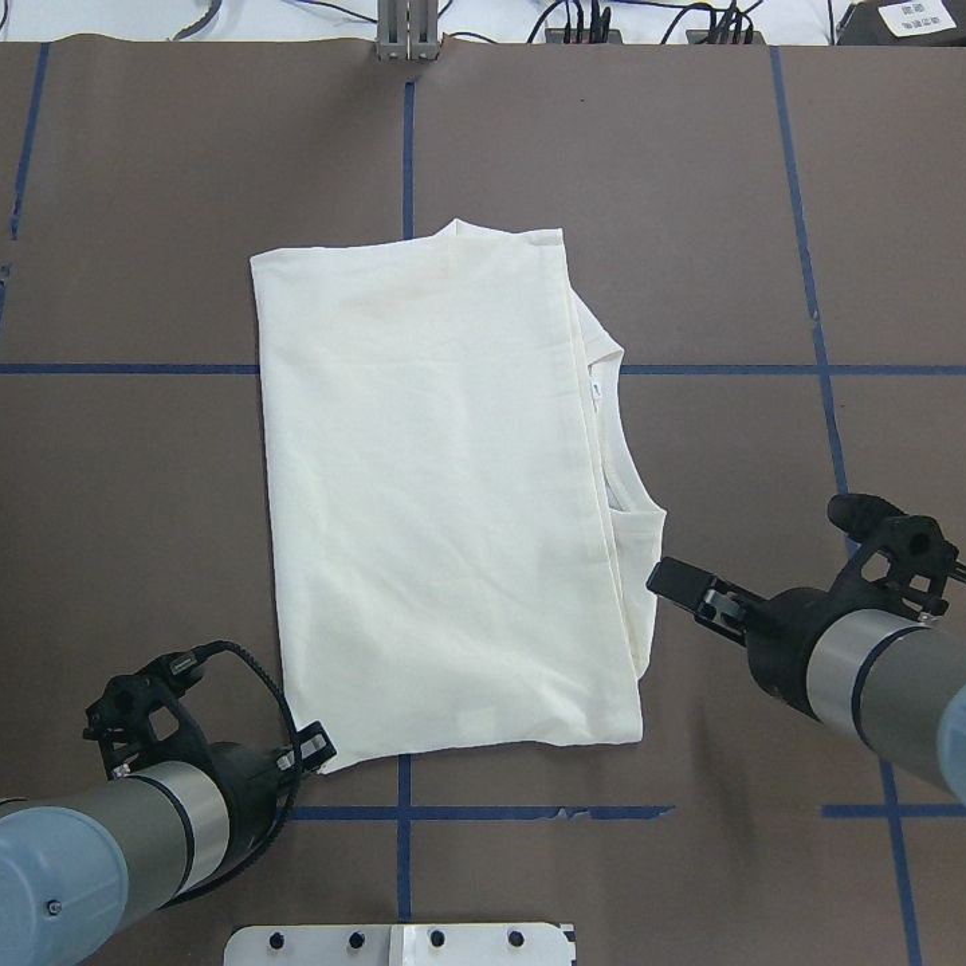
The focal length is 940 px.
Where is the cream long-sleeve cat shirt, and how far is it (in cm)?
(466, 556), 82.3 cm
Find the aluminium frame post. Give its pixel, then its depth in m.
(407, 30), 0.990 m
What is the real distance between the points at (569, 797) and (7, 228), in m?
0.77
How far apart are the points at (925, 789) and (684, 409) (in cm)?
37.9
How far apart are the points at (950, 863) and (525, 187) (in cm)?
72.5
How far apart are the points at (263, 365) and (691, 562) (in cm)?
43.3
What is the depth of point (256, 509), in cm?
84.8
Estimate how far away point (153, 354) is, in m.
0.90
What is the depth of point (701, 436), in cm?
87.8
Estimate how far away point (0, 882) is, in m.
0.44
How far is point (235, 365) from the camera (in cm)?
89.9
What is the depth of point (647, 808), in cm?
76.1
